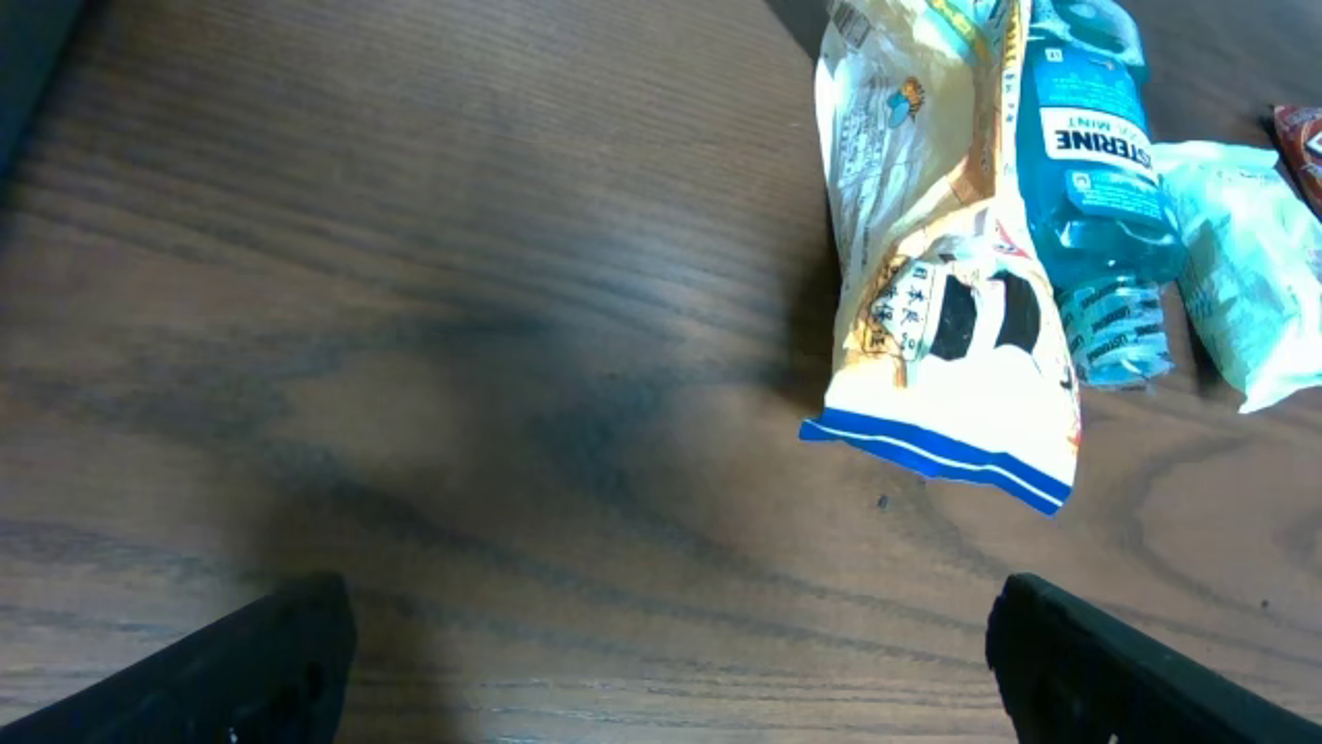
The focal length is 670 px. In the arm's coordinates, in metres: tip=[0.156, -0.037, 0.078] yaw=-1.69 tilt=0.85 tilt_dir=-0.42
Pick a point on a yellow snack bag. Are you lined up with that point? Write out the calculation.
Yellow snack bag: at (940, 269)
Where the gripper would land, going straight down: (549, 611)
Offset right in the picture ≈ 0.079 m
Offset up in the picture ≈ 0.081 m
Picture right, in the arm's axes = (cos(yaw), sin(yaw)) = (cos(-1.69), sin(-1.69)) = (-0.119, -0.993)
Picture up, in the arm's axes = (-sin(yaw), cos(yaw)) = (0.993, -0.119)
Move = offset right × picture right + offset up × picture up = 0.079 × (-0.119, -0.993) + 0.081 × (0.993, -0.119) = (0.071, -0.088) m
New position = tip + move = (0.156, -0.037) + (0.071, -0.088) = (0.227, -0.125) m
Length of the move = √(0.071² + (-0.088)²) = 0.113 m
Lined up (within 0.02 m)? 0.113 ≥ 0.02, so no
